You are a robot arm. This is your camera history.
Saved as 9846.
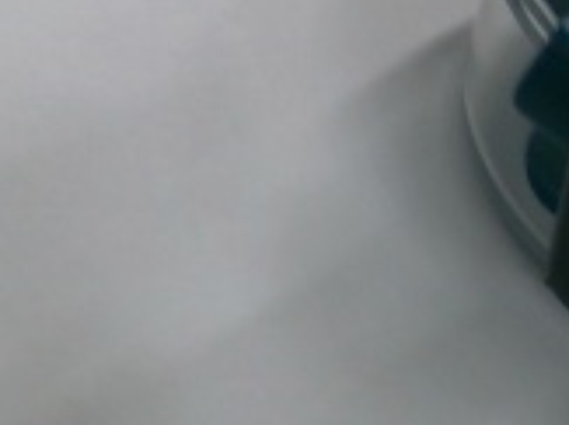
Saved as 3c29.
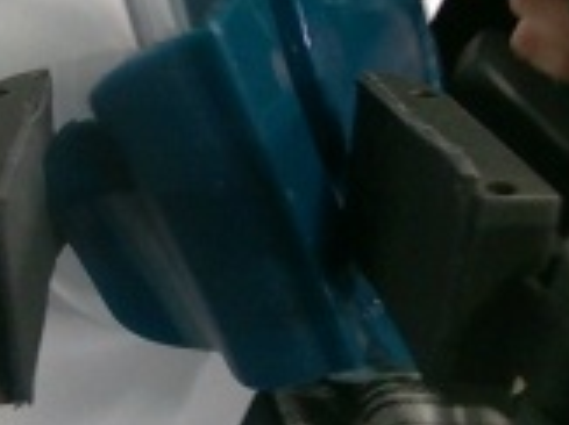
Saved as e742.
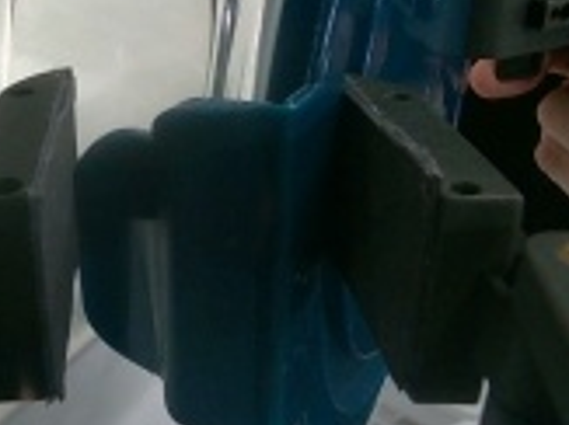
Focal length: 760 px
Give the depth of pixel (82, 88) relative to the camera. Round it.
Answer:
0.14 m
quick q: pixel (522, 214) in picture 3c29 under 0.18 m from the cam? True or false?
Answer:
True
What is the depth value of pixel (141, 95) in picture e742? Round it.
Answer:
0.13 m
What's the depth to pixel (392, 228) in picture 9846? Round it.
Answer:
0.18 m
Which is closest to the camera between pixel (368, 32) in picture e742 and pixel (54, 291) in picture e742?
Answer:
Pixel (54, 291) in picture e742
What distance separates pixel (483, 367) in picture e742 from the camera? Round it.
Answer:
0.09 m
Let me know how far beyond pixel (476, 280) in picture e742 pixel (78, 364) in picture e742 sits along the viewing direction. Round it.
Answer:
0.33 m
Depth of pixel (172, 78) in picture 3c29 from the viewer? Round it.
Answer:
0.09 m
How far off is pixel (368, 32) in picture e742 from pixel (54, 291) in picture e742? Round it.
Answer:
0.08 m
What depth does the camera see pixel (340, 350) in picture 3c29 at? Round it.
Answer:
0.11 m
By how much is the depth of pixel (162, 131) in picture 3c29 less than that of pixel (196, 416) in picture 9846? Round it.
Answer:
0.05 m
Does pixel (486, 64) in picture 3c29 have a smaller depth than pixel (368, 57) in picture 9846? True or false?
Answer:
False
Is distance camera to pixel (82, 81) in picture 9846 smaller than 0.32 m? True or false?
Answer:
True
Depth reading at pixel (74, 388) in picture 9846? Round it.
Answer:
0.14 m
